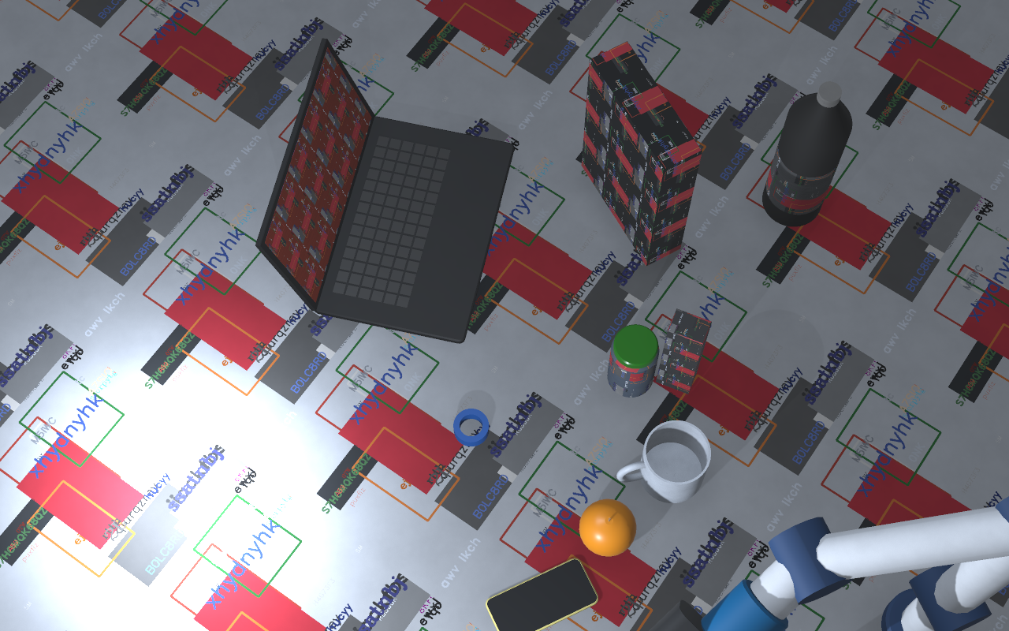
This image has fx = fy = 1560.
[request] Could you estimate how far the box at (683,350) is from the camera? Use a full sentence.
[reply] Measured from the camera, the box at (683,350) is 2.06 metres away.
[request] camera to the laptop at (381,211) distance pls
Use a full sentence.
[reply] The camera is separated from the laptop at (381,211) by 2.30 metres.
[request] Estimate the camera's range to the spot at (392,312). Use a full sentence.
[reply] The spot at (392,312) lies at roughly 2.24 metres from the camera.
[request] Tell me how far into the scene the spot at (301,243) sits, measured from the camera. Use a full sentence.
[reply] The estimated depth of the spot at (301,243) from the camera is 2.17 metres.
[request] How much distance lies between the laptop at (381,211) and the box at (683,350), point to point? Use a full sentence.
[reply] A string stretched from the laptop at (381,211) to the box at (683,350) would measure 0.52 metres.
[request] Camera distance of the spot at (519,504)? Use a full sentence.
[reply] Along the camera's viewing axis, the spot at (519,504) is 2.14 metres out.
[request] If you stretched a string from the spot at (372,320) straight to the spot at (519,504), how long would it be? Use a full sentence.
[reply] The vector from the spot at (372,320) to the spot at (519,504) has a length of 0.34 metres.
